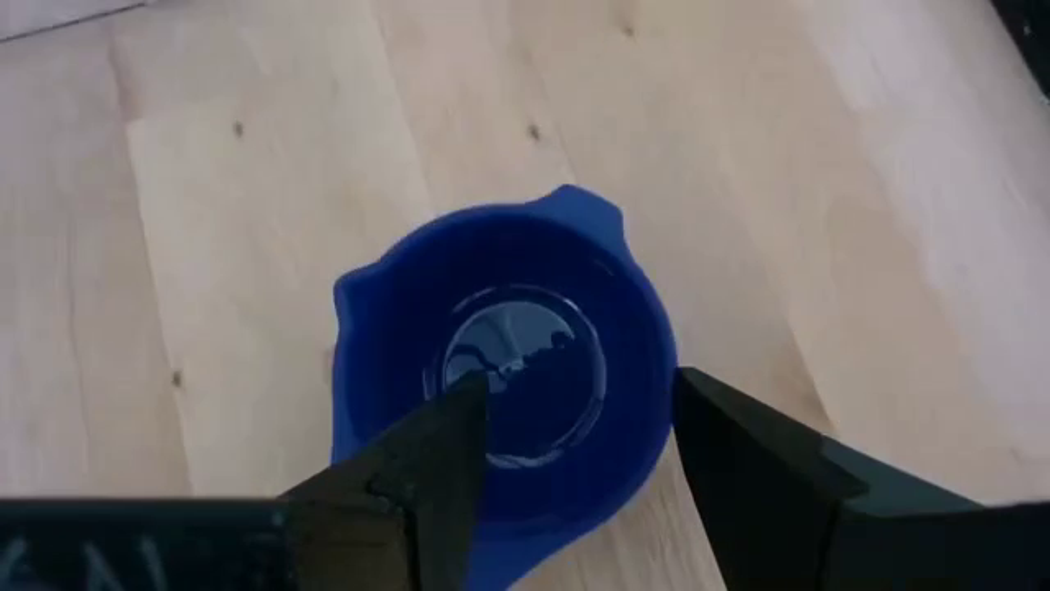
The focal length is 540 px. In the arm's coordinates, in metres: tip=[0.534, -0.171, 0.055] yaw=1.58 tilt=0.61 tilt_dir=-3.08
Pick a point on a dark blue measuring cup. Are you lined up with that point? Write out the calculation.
Dark blue measuring cup: at (511, 370)
Spot straight below the gripper: (572, 401)
Error right in the picture ≈ -0.017 m
Error up in the picture ≈ 0.009 m
Picture right, in the arm's axes = (cos(yaw), sin(yaw)) = (cos(1.58), sin(1.58)) = (-0.009, 1.000)
Picture up, in the arm's axes = (-sin(yaw), cos(yaw)) = (-1.000, -0.009)
Move = error right × picture right + error up × picture up = -0.017 × (-0.009, 1.000) + 0.009 × (-1.000, -0.009) = (-0.009, -0.017) m
Goal = tip + move = (0.534, -0.171) + (-0.009, -0.017) = (0.525, -0.188) m
Length of the move = √((-0.009)² + (-0.017)²) = 0.019 m
Lined up (within 0.02 m)? 0.019 < 0.02, so yes
